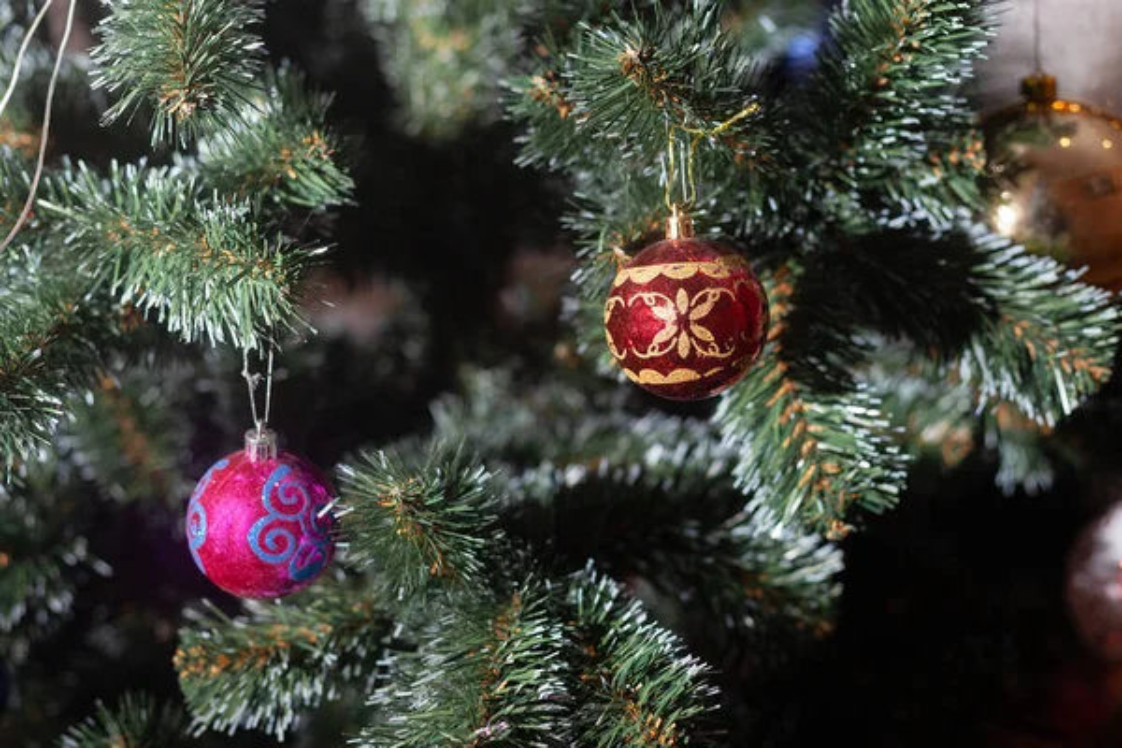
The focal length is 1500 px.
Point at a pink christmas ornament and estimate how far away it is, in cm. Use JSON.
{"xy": [260, 520], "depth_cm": 57.1}
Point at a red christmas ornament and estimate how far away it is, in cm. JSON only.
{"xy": [685, 316], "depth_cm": 53.6}
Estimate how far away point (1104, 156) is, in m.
0.644
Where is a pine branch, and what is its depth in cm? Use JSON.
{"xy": [679, 539], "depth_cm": 66.9}
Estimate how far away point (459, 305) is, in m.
0.887
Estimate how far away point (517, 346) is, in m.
0.882
